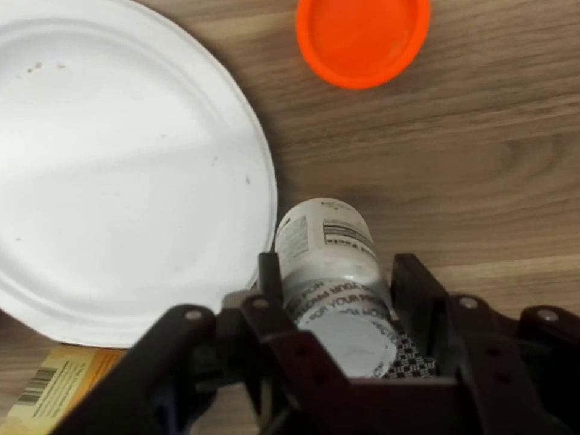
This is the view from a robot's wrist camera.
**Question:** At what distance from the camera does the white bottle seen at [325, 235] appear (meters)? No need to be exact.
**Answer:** 0.18 m

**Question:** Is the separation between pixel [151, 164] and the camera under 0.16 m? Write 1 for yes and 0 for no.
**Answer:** 0

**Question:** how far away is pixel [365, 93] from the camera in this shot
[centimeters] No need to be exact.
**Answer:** 24 cm

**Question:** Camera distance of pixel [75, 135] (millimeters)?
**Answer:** 251 mm

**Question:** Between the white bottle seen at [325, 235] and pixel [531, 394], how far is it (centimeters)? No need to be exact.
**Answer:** 10 cm

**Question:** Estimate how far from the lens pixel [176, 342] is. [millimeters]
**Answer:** 104 mm

